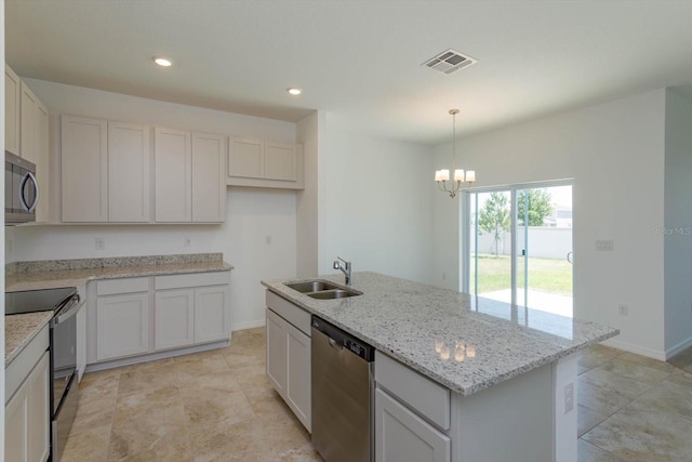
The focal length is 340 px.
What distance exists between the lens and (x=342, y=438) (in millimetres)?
1730

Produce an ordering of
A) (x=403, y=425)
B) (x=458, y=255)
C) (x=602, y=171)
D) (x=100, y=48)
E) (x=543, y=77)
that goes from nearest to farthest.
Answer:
1. (x=403, y=425)
2. (x=100, y=48)
3. (x=543, y=77)
4. (x=602, y=171)
5. (x=458, y=255)

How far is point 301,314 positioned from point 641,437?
2.38m

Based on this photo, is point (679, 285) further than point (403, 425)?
Yes

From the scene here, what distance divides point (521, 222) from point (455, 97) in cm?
221

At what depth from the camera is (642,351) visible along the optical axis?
3.57 m

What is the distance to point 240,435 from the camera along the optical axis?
7.40ft

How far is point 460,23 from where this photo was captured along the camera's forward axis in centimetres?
232

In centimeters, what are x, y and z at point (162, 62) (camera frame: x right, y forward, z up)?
(-156, 288, 143)

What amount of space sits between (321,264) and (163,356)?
6.41ft

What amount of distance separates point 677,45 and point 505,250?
3023mm

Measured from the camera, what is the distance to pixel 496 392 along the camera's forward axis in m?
1.26

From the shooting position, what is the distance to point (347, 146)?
200 inches

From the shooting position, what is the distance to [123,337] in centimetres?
322

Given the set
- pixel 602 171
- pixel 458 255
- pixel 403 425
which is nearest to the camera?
pixel 403 425

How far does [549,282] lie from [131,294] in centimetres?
495

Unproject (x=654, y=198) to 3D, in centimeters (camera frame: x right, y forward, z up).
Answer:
(316, 347, 33)

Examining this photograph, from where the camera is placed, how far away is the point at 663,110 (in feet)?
11.2

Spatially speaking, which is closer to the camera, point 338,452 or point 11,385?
point 11,385

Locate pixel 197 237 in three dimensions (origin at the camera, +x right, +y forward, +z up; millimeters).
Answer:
(-1790, 4078, -78)

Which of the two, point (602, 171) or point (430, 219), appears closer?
point (602, 171)

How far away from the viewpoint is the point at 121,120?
3.60 meters

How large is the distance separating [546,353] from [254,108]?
388 centimetres
